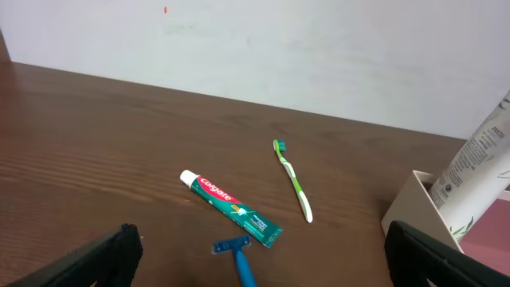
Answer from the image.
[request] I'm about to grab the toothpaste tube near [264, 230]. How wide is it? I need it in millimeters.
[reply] 22 mm
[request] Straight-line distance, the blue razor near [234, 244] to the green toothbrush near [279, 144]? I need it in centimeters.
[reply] 21.3 cm
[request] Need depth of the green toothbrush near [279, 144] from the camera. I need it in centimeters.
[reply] 45.3 cm
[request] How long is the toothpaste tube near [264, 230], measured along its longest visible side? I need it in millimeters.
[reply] 146 mm
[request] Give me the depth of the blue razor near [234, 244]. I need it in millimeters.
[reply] 281 mm
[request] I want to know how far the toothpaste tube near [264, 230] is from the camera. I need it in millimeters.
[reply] 292 mm
